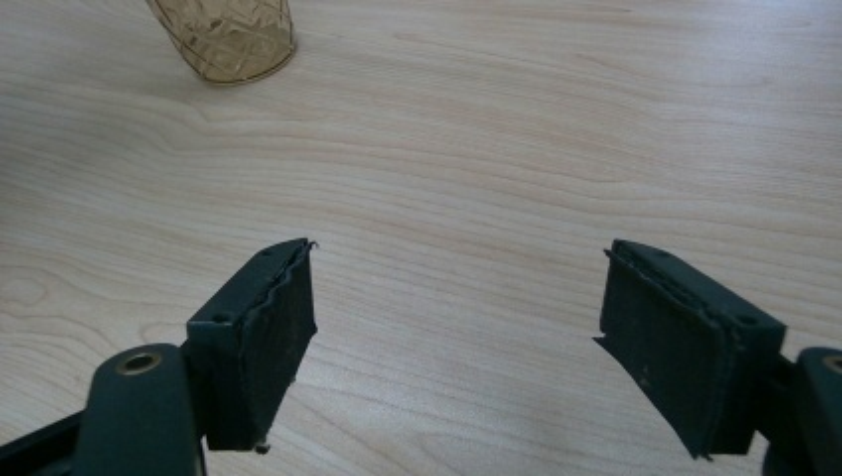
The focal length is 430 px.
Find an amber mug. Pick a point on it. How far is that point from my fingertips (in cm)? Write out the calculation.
Where the fingertips would meet: at (454, 262), depth: about 11.2 cm
Amber mug: at (233, 34), depth: about 24.8 cm
Ahead = object depth - fingertip depth = 24.8 - 11.2 = 13.6 cm
Right of the fingertips: about -11.7 cm
Down from the fingertips: about -12.4 cm
Distance = sqrt(ahead^2 + right^2 + down^2) = sqrt(13.6^2 + (-11.7)^2 + (-12.4)^2) = 21.8 cm
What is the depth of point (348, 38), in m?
0.28
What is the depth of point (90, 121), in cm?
25.6
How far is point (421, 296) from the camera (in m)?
0.17
